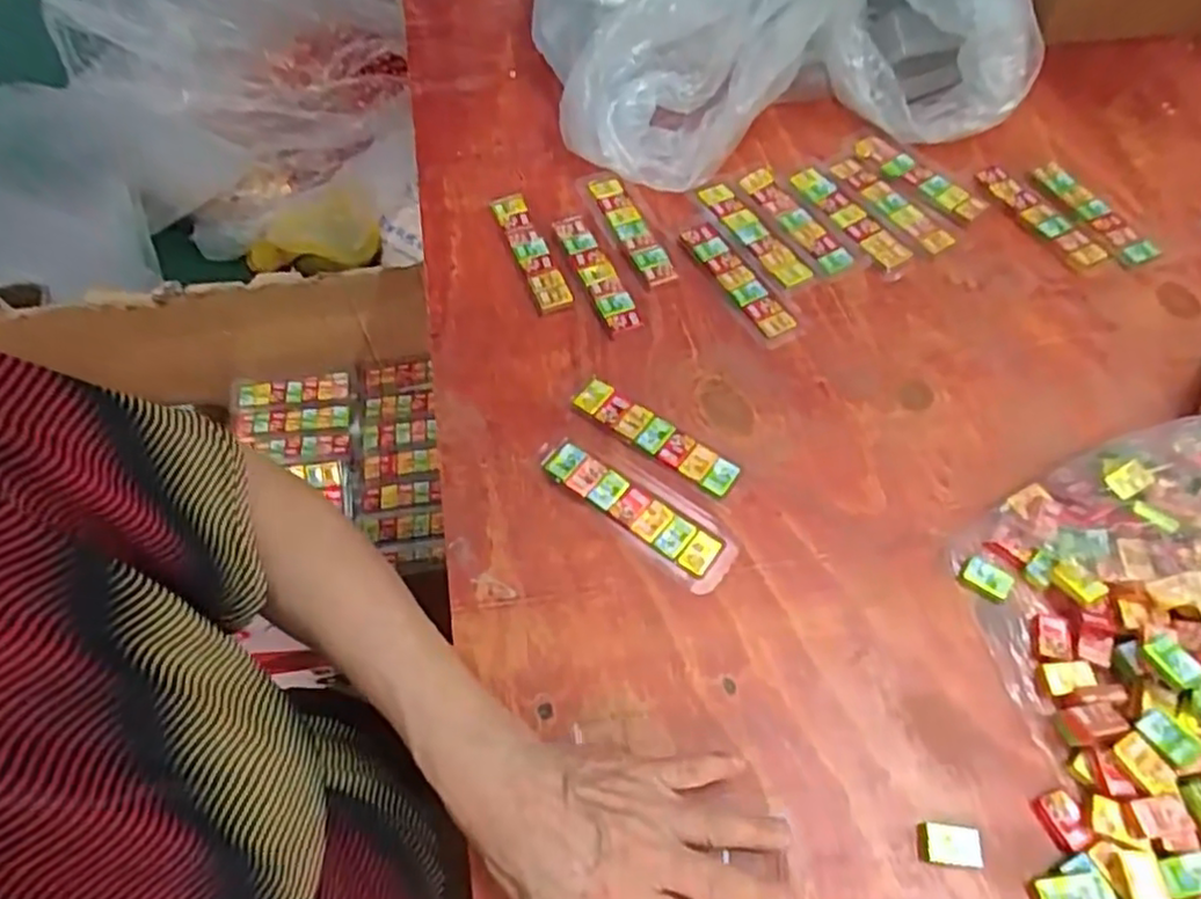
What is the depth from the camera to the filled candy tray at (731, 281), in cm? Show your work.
Opposite edges: (691, 226), (787, 334)
True size across the line of sight ≈ 10.7 cm
Apparent size = sqrt((787 - 691)^2 + (334 - 226)^2) = 144 px
Focal length ≈ 740 px
Depth = focal length * true size / apparent size = 740 * 10.7 / 144 = 55.0 cm
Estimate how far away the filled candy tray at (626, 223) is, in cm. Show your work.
Opposite edges: (595, 176), (664, 284)
True size across the line of sight ≈ 9.9 cm
Apparent size = sqrt((664 - 595)^2 + (284 - 176)^2) = 128 px
Depth = focal length * true size / apparent size = 740 * 9.9 / 128 = 57.2 cm
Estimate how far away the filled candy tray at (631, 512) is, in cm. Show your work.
Opposite edges: (559, 443), (725, 574)
True size across the line of sight ≈ 13.1 cm
Apparent size = sqrt((725 - 559)^2 + (574 - 443)^2) = 211 px
Depth = focal length * true size / apparent size = 740 * 13.1 / 211 = 45.9 cm
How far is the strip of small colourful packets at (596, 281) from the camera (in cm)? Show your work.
Opposite edges: (566, 217), (627, 329)
True size across the line of sight ≈ 9.5 cm
Apparent size = sqrt((627 - 566)^2 + (329 - 217)^2) = 128 px
Depth = focal length * true size / apparent size = 740 * 9.5 / 128 = 54.9 cm
